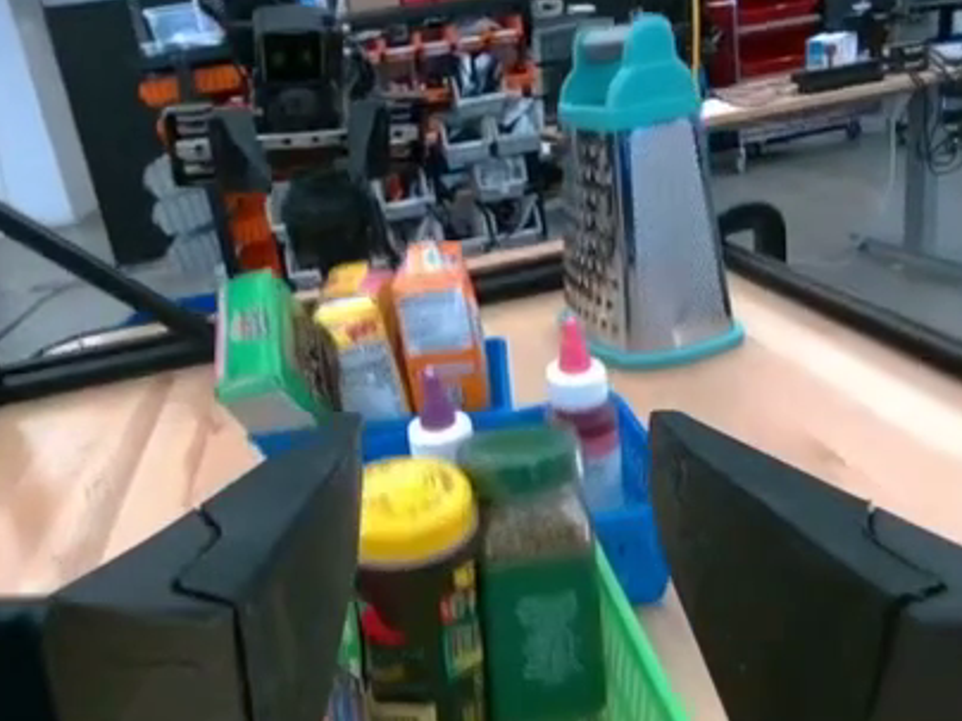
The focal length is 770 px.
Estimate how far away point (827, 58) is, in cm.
265.9
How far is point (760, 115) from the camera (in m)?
2.350
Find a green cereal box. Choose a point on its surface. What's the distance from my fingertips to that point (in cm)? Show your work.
Where the fingertips would meet: at (502, 440), depth ≈ 10.9 cm
Green cereal box: at (277, 362), depth ≈ 39.7 cm
Ahead = object depth - fingertip depth = 39.7 - 10.9 = 28.8 cm
Right of the fingertips ≈ -8.8 cm
Down from the fingertips ≈ 0.9 cm
Total distance = sqrt(ahead^2 + right^2 + down^2) = sqrt(28.8^2 + (-8.8)^2 + 0.9^2) = 30.1 cm
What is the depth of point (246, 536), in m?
0.067
